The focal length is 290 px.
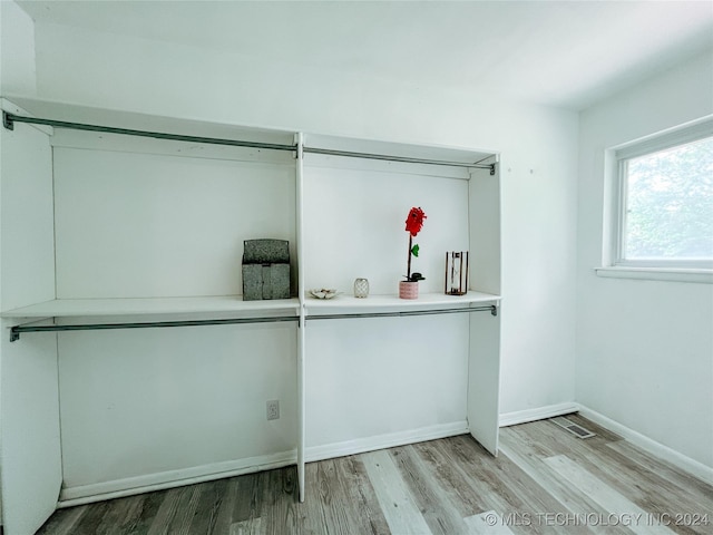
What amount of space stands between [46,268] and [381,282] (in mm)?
1666

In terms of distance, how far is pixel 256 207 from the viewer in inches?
64.2

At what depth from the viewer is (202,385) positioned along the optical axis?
1598 millimetres

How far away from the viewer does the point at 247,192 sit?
162 centimetres

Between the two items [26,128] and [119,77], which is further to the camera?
[119,77]

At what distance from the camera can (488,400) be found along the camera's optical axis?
72.7 inches

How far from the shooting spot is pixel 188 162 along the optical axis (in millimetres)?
1538

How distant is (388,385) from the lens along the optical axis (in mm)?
1894

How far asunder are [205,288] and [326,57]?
144cm

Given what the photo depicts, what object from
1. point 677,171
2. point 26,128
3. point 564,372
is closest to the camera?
point 26,128

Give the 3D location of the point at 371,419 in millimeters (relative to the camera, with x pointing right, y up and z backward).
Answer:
(96, -974, -1871)

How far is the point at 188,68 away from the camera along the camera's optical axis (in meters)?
1.54

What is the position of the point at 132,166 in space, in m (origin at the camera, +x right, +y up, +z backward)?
(-1.13, 0.51, -1.47)

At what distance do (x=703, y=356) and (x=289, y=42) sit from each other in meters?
2.83

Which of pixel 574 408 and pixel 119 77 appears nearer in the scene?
pixel 119 77

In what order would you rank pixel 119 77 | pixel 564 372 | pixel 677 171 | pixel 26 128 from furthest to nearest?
pixel 564 372 → pixel 677 171 → pixel 119 77 → pixel 26 128

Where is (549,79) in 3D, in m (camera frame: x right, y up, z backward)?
(1.22, 1.19, -1.84)

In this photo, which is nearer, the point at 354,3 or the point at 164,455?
the point at 354,3

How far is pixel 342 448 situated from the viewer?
1807mm

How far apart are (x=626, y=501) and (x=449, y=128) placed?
2281 mm

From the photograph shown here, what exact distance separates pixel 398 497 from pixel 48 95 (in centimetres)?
261

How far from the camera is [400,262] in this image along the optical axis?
6.15 feet

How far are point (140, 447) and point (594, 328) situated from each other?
3.03 metres
